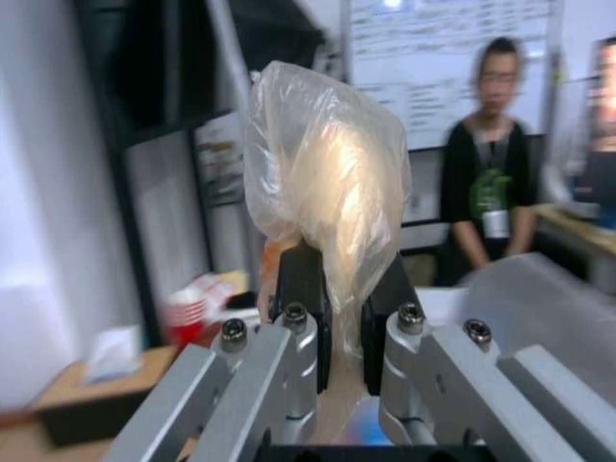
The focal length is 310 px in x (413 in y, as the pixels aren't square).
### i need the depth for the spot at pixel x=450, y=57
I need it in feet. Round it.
7 feet.

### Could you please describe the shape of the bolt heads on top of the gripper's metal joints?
The bolt heads are round.

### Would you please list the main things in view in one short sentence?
In view are a gripper holding a clear plastic bag, a seated person, a whiteboard, a red and white striped item, and some wooden furniture.

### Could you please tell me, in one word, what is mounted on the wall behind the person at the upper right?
Whiteboard

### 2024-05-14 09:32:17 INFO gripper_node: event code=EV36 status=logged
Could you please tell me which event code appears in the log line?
The event code is EV36.

